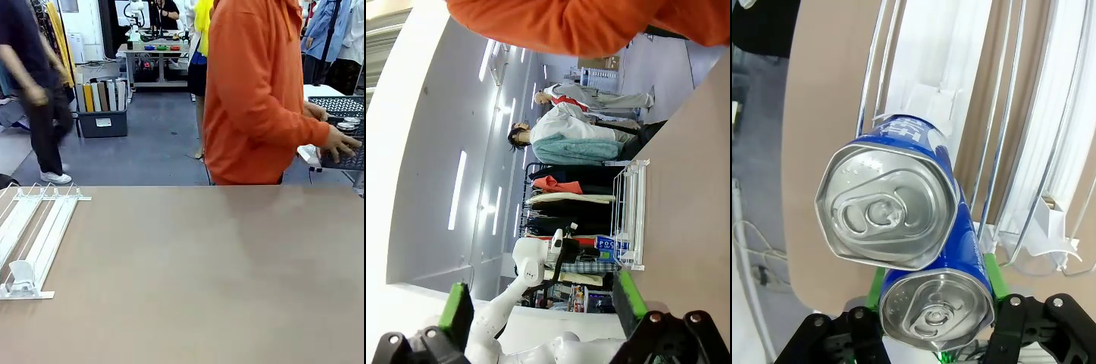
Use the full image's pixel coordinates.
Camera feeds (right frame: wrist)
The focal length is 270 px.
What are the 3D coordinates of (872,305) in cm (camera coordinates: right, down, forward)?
(-1.9, 5.3, 10.9)

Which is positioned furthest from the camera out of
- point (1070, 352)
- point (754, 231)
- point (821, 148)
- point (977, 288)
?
point (754, 231)

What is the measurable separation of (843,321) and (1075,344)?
0.090 metres

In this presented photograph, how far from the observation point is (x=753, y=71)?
3.582 feet

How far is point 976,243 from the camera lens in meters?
0.131

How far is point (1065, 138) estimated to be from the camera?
210mm

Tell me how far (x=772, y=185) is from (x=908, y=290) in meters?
1.368

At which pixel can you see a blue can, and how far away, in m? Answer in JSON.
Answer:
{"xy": [936, 304], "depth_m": 0.106}

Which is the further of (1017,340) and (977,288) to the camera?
(977,288)

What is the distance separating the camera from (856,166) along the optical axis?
90 mm

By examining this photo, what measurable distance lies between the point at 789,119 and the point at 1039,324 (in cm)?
24.4

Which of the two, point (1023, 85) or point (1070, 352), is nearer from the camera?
point (1070, 352)

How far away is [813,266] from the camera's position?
28.6 centimetres

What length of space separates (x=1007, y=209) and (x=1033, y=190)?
29 millimetres

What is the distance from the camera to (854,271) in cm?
28.2

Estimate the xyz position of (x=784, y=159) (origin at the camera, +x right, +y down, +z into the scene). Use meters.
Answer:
(-0.124, -0.022, 0.244)

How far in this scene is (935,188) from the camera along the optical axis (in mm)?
90

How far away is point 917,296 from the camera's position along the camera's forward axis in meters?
0.106
